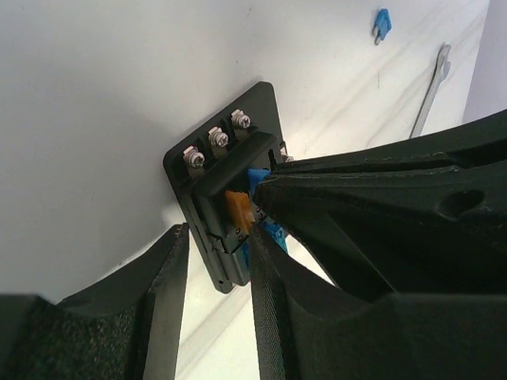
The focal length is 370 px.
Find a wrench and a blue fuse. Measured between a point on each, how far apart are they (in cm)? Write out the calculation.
Wrench: pixel (442, 68), depth ~ 39.0 cm
Blue fuse: pixel (383, 26), depth ~ 26.3 cm
Offset in the image plane ~ 12.0 cm
Depth offset = 39.0 - 26.3 = 12.7 cm
Distance = sqrt(offset in the image plane**2 + depth offset**2) = sqrt(12.0**2 + 12.7**2) = 17.5 cm
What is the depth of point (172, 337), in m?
0.10
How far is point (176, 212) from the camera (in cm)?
15.9
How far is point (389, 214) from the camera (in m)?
0.10
